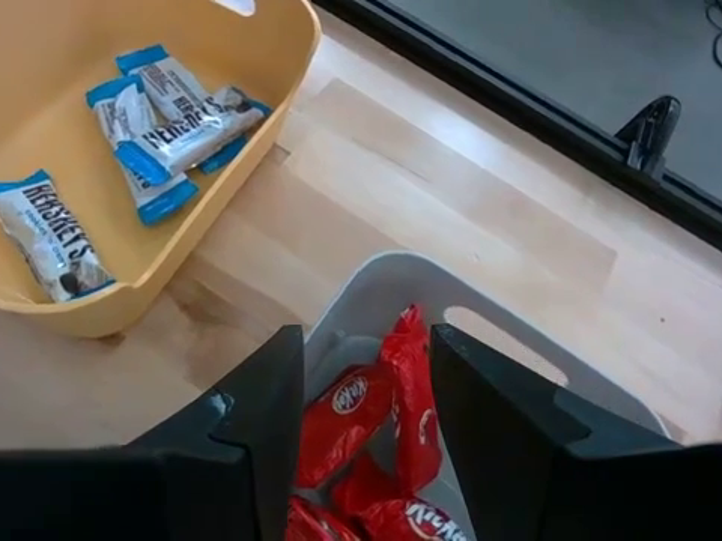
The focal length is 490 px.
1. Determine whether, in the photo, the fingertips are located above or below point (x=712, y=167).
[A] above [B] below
B
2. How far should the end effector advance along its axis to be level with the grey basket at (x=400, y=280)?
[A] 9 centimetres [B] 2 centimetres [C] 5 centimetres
A
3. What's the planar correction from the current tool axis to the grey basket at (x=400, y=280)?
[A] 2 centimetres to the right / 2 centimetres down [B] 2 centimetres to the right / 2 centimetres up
A
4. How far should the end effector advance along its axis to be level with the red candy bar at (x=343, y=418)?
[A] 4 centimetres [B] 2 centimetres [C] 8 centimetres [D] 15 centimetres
C
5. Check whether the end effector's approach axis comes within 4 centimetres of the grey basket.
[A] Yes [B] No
A
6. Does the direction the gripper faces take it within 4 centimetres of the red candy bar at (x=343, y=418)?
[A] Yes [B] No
B
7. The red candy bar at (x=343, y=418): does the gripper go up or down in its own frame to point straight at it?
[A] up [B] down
B
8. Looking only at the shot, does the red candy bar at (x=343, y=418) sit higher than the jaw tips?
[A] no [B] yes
A
